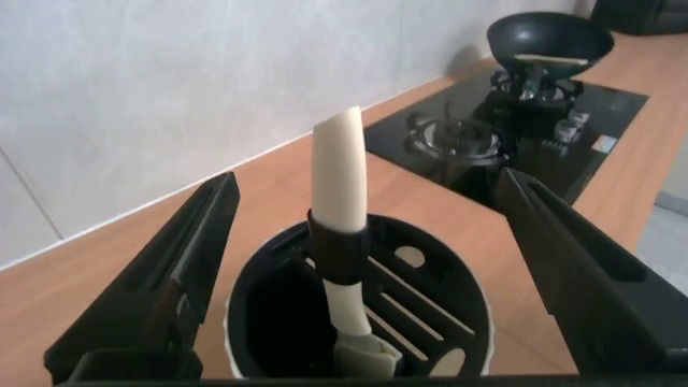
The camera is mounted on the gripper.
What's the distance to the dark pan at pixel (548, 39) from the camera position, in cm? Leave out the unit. 83.2
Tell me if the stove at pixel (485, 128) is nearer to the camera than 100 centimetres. Yes.
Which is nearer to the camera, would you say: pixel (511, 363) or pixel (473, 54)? pixel (511, 363)
